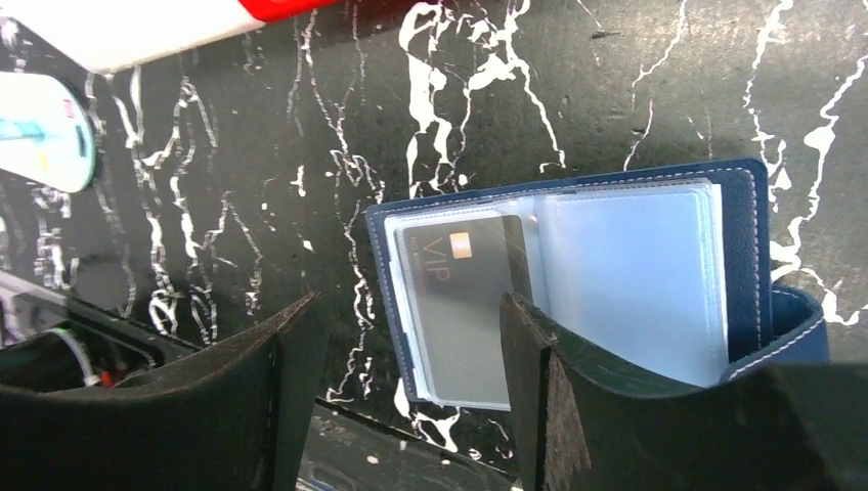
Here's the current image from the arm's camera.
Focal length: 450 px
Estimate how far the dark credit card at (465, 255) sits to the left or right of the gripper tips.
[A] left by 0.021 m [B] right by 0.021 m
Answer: B
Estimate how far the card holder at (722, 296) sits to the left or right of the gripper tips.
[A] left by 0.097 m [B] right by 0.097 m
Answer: B
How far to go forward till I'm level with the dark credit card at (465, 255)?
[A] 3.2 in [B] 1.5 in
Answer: B
